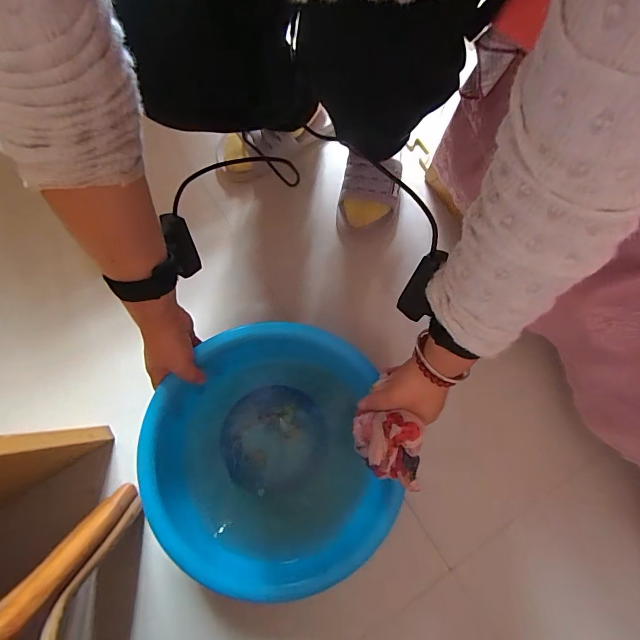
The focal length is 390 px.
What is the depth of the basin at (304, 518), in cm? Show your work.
Edge pixels: (270, 322), (270, 603)
True size ≈ 36.9 cm
Size in pixels = 603 − 322 = 281 px
Depth = focal length × true size / size in pixels = 390 × 36.9 / 281 = 51.2 cm
